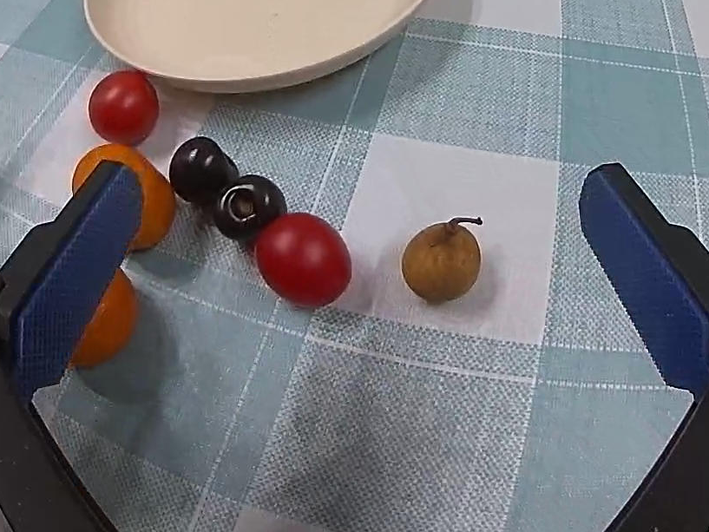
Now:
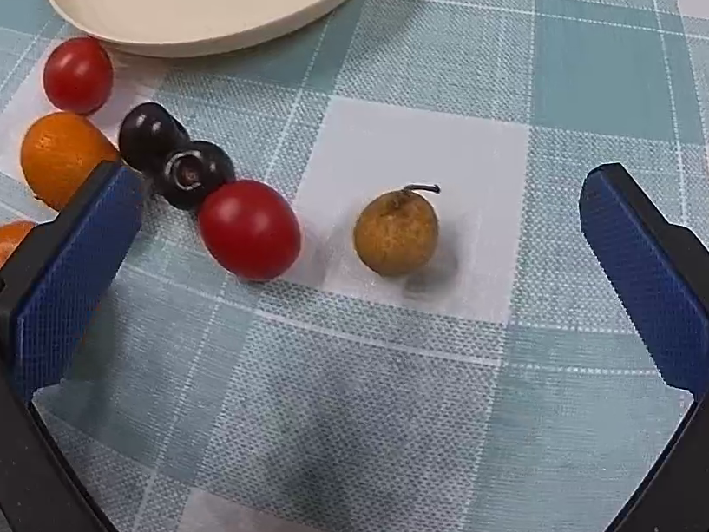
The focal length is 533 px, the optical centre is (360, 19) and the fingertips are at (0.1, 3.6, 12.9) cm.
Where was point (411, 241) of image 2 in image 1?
[457, 270]
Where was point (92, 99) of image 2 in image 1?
[138, 131]
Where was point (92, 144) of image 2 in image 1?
[147, 176]
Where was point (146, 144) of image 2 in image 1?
[198, 177]
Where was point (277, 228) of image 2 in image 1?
[329, 258]
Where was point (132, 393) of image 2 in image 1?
[183, 416]
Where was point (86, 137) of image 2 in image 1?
[141, 169]
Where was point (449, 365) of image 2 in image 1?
[489, 384]
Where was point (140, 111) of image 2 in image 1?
[191, 145]
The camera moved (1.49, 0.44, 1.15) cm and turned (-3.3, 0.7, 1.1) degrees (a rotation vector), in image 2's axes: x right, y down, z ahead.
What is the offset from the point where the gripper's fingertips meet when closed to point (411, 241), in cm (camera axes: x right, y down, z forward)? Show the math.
In image 1: (457, 270)
Lens distortion: too large to triangulate
Depth ≈ 14.1 cm
Right of the camera ≈ 1.4 cm
Down from the camera ≈ 6.3 cm
Offset = (right, down, depth) - fingertips = (1.4, 6.3, 14.1) - (0.1, 3.6, 12.9) = (1.3, 2.7, 1.2) cm
Between the fingers? no
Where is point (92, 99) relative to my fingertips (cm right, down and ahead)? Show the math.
In image 1: (138, 131)
Lens distortion: too large to triangulate
Depth ≈ 19.7 cm
Right of the camera ≈ -11.0 cm
Down from the camera ≈ 3.3 cm
Offset = (right, down, depth) - fingertips = (-11.0, 3.3, 19.7) - (0.1, 3.6, 12.9) = (-11.1, -0.3, 6.8) cm
Between the fingers? no
